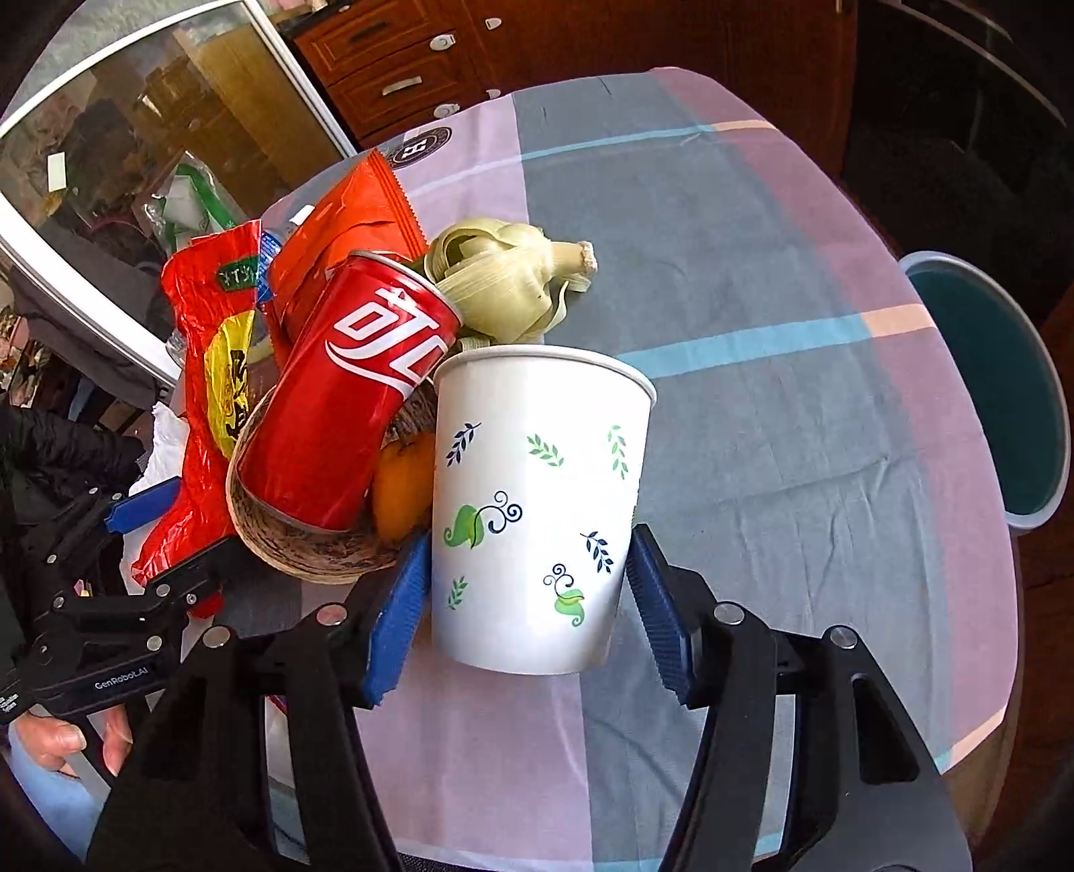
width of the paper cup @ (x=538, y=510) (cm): 5
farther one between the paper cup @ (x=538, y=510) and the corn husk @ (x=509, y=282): corn husk
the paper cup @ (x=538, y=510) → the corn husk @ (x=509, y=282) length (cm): 9
